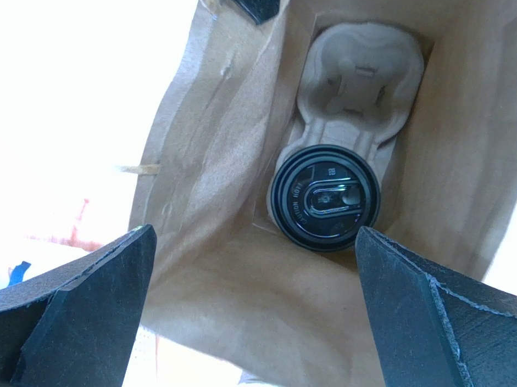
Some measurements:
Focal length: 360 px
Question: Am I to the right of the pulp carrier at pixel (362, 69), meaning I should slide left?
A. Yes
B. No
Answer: B

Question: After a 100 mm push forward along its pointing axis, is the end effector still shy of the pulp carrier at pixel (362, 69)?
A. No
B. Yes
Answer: B

